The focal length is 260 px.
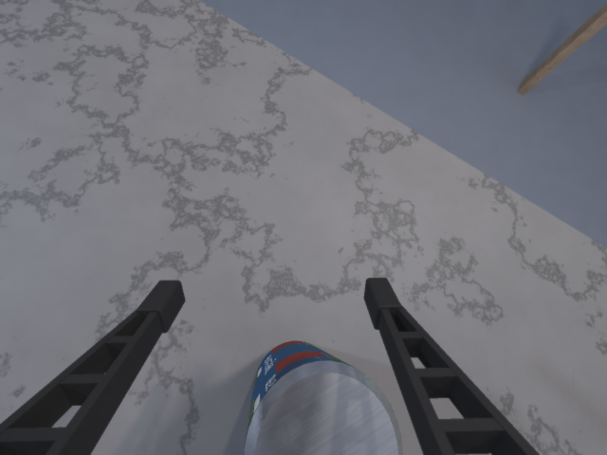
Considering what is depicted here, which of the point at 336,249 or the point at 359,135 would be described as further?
the point at 359,135

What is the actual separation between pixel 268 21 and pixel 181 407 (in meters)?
1.83

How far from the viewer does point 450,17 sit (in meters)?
1.73

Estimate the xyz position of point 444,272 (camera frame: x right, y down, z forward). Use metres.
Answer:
(0.145, 0.047, 0.268)

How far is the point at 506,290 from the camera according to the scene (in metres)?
0.27

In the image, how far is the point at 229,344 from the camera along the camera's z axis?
21.8cm

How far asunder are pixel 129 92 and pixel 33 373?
27.4 centimetres

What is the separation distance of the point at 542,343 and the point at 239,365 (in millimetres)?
293

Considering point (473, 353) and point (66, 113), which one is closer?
point (473, 353)

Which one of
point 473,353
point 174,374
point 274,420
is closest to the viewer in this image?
point 274,420

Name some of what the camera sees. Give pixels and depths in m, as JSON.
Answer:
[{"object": "can", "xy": [318, 407], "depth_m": 0.107}]

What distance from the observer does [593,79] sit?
173.5cm

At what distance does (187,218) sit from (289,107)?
17.6 centimetres

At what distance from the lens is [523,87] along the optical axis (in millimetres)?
1546

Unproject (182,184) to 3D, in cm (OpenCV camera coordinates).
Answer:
(-12.1, -4.3, 25.9)

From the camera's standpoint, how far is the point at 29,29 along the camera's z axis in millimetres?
294

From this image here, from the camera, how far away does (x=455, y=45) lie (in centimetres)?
164.1

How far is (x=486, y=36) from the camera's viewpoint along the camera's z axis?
1.72m
